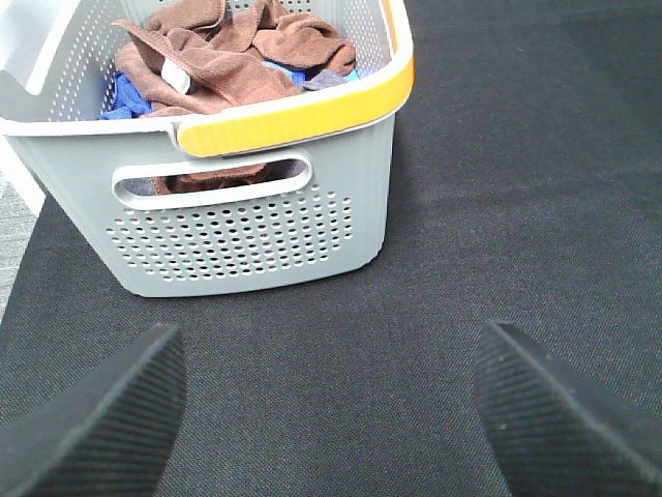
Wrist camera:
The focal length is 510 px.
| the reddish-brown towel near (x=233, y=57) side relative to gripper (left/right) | left |
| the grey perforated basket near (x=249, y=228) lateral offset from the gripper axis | left 5 cm |
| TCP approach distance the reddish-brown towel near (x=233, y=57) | 36 cm |
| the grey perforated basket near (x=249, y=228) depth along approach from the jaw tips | 24 cm |
